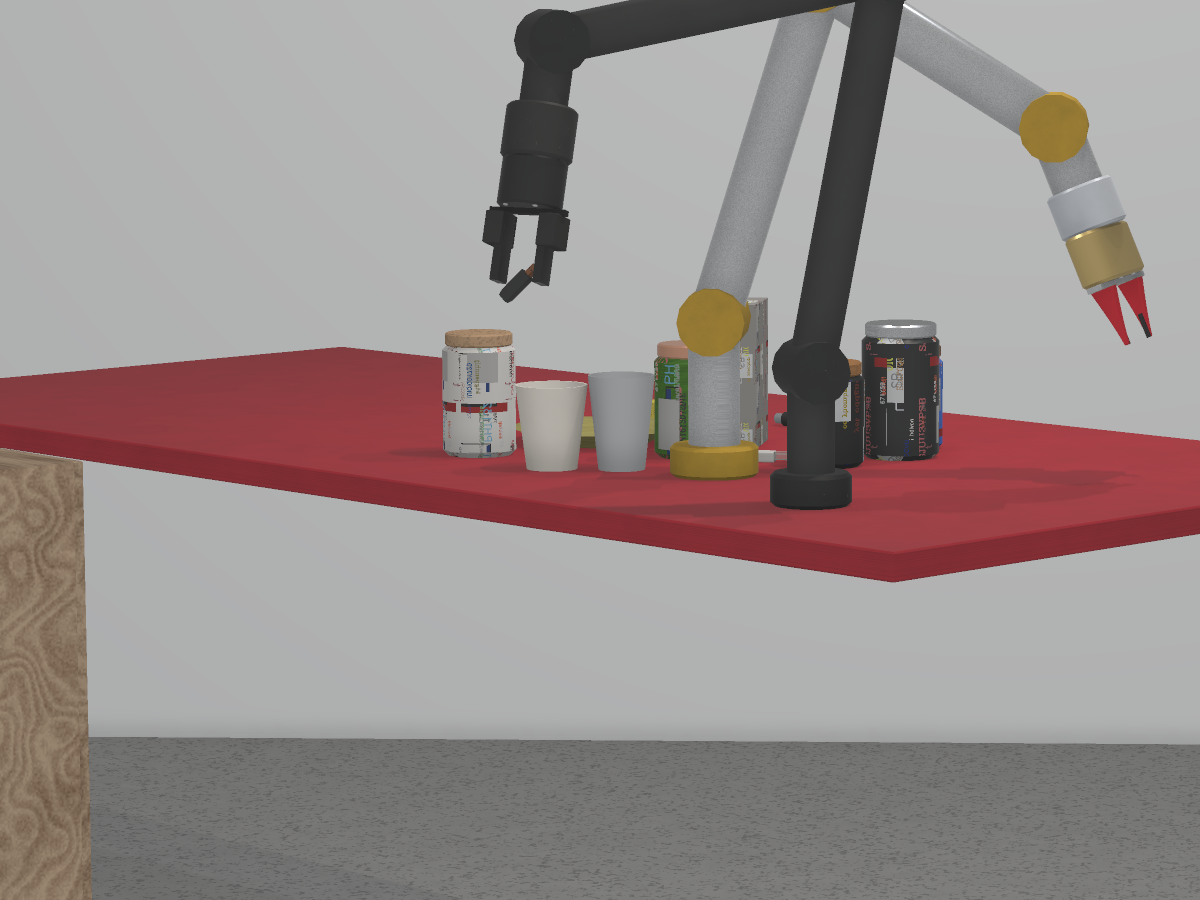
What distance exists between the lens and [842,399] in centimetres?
464.5

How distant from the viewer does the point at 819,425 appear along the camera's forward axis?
434.0 cm

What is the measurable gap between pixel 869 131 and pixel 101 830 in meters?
2.698

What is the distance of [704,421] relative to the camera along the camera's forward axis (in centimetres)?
458.0

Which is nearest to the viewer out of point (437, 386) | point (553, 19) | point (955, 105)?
point (553, 19)

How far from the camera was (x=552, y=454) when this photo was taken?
4.648 metres

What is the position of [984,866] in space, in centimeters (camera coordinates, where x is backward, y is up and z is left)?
(-632.8, -62.8, -57.9)

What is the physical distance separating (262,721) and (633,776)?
73.9 centimetres

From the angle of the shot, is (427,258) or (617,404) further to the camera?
(427,258)

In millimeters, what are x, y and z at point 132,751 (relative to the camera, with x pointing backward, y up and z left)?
(-7251, -521, 807)

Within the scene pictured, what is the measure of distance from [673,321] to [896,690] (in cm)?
74.9

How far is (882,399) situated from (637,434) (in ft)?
0.949

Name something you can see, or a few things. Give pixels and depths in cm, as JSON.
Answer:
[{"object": "plug", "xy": [517, 284], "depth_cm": 427.0}]

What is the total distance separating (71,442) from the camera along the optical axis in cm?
502.6

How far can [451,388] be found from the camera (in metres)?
4.773

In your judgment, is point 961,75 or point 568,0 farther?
point 568,0

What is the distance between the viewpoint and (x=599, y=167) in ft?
23.631

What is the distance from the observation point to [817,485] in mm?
4328
